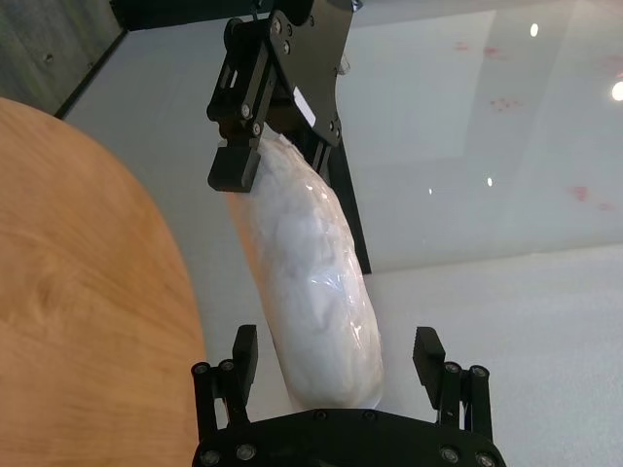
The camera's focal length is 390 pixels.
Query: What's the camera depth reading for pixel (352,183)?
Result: 98.1 cm
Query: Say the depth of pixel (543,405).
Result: 56.2 cm
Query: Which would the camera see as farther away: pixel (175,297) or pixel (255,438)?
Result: pixel (175,297)
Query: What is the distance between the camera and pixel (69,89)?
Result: 157.4 cm
